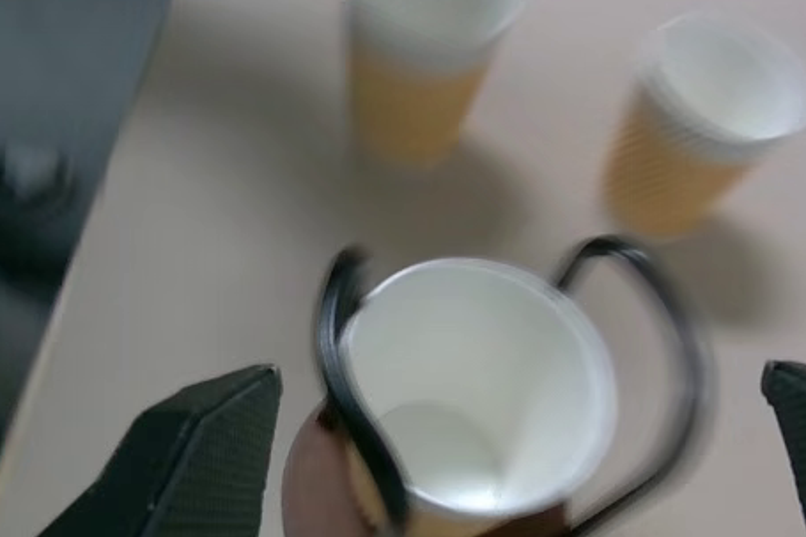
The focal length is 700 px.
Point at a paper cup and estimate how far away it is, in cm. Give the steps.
Position in the image: (725, 91)
Edge pixels: (640, 64), (741, 176)
Apparent size = sqrt((741 - 640)^2 + (176 - 64)^2) = 151 px
Actual size: about 6.7 cm
Distance from the camera = focal length * actual size / apparent size = 700 * 6.7 / 151 = 31.1 cm
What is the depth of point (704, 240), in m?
0.360
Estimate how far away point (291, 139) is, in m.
0.340
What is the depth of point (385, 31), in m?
0.277
